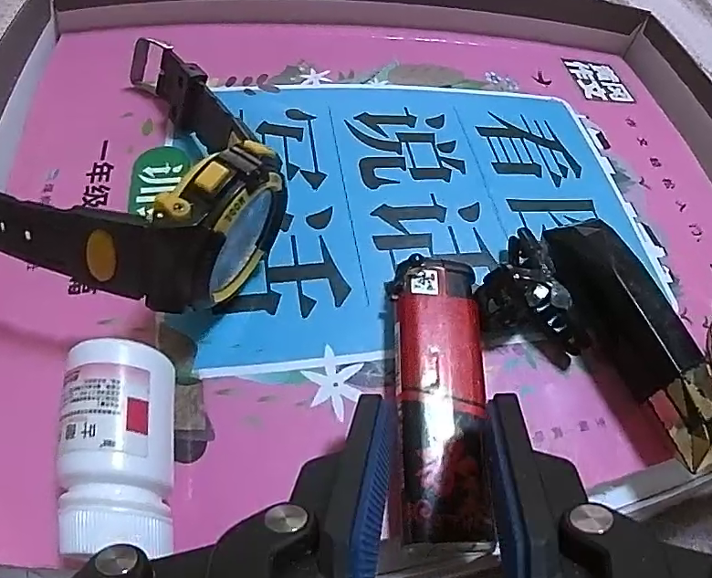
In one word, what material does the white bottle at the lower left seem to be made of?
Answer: Plastic
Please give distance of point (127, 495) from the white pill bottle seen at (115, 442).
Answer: ~1.1 cm.
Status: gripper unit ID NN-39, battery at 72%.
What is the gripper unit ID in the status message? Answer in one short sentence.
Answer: The gripper unit ID is NN-39.
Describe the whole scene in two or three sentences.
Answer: Several small items lie on a pink and blue printed surface with Chinese characters, bordered by a raised dark edge. They include a black and yellow watch, a white bottle, a red and black lighter, a shiny black clip-like object and a black item with a gold end. Two dark gripper fingers reach in from the bottom, on either side of the lighter.
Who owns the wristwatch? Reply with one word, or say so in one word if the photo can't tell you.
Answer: Unknown
